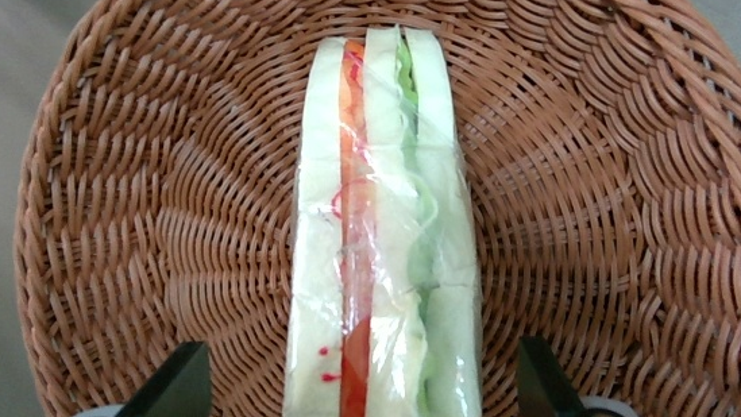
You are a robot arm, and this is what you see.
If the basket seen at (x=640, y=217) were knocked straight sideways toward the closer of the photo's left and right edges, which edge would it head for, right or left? Right.
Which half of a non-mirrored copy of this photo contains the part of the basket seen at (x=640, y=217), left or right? Right.
